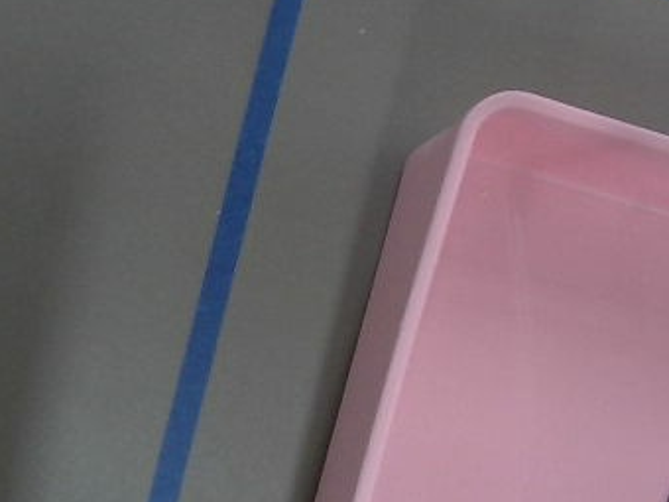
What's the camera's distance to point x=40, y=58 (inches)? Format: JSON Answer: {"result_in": 12.2}
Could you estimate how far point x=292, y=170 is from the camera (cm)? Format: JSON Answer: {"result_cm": 32.5}
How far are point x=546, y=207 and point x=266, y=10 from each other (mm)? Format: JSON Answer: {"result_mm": 124}
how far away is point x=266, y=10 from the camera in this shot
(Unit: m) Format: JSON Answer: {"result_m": 0.318}
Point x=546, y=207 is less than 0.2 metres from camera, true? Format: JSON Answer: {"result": false}
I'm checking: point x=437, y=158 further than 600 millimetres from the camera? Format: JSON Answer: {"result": false}
